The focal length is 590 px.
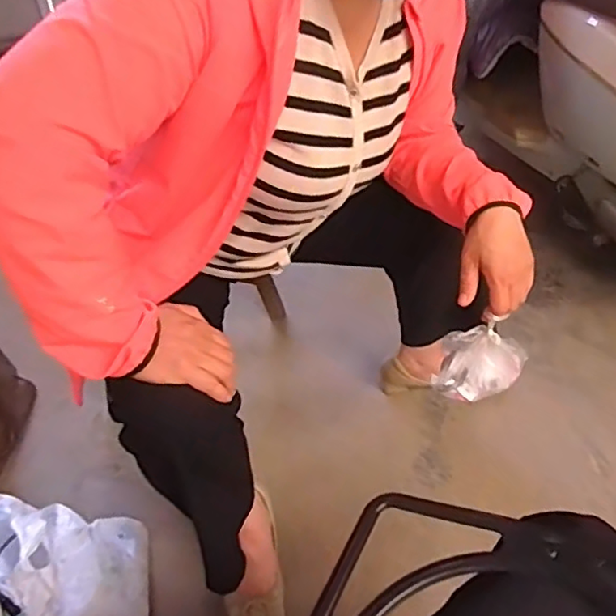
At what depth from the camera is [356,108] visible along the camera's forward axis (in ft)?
2.19

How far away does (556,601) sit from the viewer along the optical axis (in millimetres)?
424

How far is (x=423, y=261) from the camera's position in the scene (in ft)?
3.14

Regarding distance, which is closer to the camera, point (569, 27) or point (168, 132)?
point (168, 132)

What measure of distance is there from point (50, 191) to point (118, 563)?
25.09 inches

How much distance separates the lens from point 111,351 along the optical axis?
57.8cm

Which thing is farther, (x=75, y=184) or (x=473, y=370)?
(x=473, y=370)

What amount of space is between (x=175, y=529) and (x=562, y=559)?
0.75 m

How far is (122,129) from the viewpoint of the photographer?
507 millimetres

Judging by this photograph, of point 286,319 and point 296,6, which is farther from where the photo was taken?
point 286,319

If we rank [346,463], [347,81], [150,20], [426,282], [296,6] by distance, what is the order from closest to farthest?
[150,20], [296,6], [347,81], [426,282], [346,463]

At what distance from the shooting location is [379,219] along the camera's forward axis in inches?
35.74

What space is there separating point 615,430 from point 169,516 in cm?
82.3

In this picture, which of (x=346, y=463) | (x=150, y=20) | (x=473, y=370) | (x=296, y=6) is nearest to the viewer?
(x=150, y=20)

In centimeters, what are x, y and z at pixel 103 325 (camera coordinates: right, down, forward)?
(-18.5, 1.5, 56.2)

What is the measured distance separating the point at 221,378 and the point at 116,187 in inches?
10.21

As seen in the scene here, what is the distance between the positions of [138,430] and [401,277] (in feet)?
1.61

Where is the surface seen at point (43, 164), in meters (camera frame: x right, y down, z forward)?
(-0.206, -0.113, 0.482)

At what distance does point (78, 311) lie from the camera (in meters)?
0.55

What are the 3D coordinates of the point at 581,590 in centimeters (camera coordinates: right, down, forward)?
(20.0, 20.6, 42.6)

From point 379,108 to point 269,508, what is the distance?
64.2 cm

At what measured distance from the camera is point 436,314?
1.03 meters

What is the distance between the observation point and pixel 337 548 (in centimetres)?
97.0
